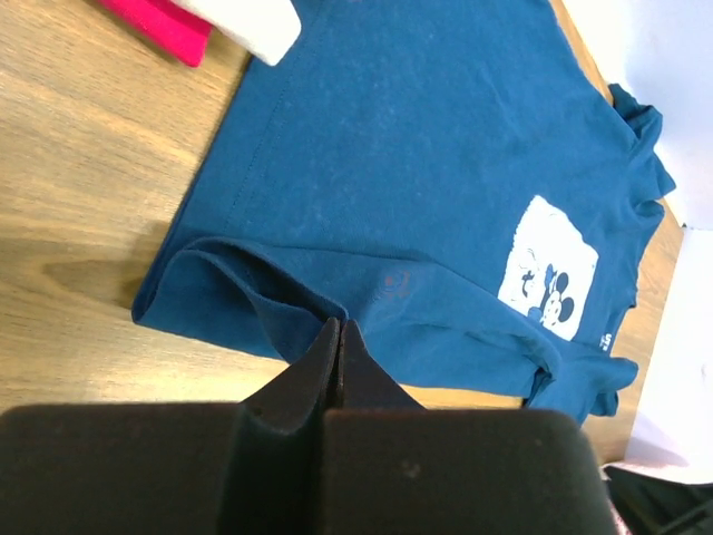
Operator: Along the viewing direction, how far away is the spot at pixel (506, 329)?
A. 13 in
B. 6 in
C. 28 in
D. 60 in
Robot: A. 13 in
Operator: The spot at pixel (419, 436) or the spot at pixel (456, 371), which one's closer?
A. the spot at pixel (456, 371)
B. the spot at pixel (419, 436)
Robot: B. the spot at pixel (419, 436)
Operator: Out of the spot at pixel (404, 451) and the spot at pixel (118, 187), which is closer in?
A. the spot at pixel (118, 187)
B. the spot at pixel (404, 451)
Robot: B. the spot at pixel (404, 451)
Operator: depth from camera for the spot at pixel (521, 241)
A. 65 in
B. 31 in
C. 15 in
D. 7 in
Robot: C. 15 in
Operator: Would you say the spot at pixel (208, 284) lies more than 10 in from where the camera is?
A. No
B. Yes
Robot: A. No
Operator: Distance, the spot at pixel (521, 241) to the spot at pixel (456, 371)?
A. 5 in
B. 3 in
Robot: A. 5 in
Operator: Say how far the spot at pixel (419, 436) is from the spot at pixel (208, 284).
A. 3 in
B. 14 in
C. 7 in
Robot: C. 7 in
